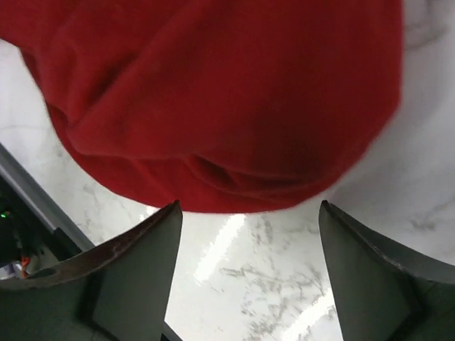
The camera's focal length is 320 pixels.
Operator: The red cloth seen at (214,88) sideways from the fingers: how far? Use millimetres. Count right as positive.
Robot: -9
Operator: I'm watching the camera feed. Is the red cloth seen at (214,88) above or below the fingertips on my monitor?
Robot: above
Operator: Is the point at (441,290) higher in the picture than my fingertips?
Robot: no
